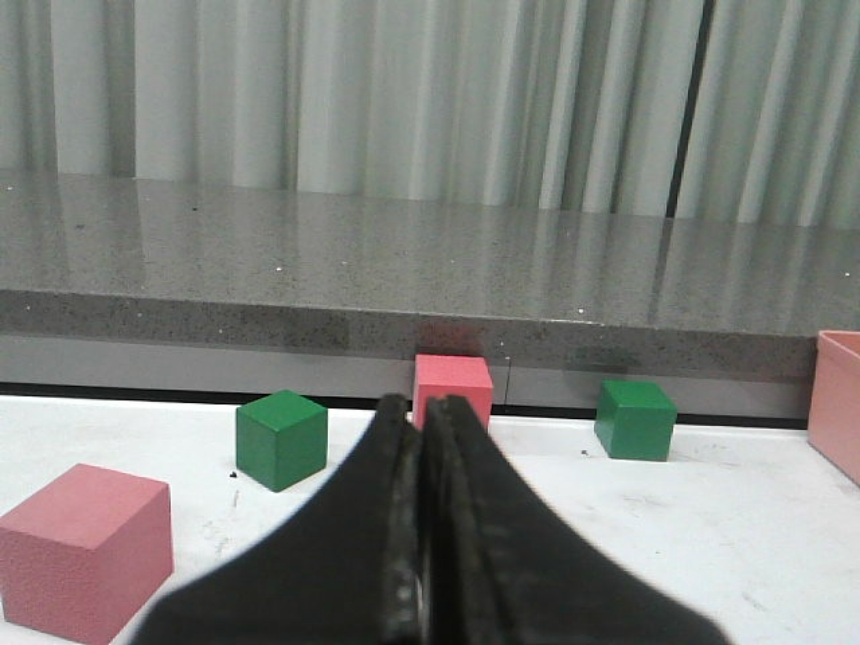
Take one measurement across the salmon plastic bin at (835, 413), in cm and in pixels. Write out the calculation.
Actual size ≈ 11.3 cm
Edge pixels: (834, 331), (834, 462)
Apparent size = 462 − 331 = 131 px
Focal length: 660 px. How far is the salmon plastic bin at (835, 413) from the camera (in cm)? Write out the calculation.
Distance = focal length × actual size / apparent size = 660 × 11.3 / 131 = 56.9 cm
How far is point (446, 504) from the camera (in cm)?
9.0
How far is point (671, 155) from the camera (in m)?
1.193
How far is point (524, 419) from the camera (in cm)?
60.0
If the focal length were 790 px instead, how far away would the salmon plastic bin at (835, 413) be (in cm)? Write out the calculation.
Distance = focal length × actual size / apparent size = 790 × 11.3 / 131 = 68.1 cm
